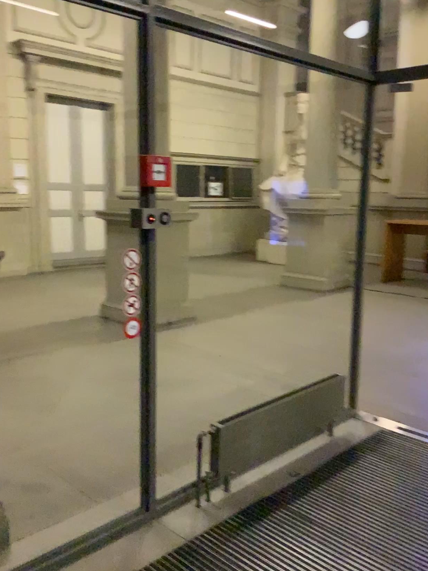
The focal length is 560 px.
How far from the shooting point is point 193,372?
4789mm

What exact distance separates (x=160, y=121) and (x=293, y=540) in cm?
200

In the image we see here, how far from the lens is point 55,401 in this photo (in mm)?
4143

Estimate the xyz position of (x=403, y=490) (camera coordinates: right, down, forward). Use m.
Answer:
(1.02, 1.10, 3.01)

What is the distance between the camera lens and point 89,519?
8.66ft

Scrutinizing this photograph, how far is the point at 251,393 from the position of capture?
4.58 metres

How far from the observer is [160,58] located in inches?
95.3

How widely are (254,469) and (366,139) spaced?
2.24 meters

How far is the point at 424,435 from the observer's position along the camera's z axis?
3691 millimetres

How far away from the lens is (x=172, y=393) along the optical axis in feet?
14.2

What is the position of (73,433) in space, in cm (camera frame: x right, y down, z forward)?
(-91, 95, 362)

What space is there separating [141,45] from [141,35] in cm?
4

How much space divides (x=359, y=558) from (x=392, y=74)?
2.85m

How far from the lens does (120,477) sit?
3.07 meters

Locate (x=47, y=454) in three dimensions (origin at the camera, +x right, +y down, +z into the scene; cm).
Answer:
(-98, 99, 330)

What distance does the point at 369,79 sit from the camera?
3.58m

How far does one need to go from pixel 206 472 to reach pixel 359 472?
3.09 feet

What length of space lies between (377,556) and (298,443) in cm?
104
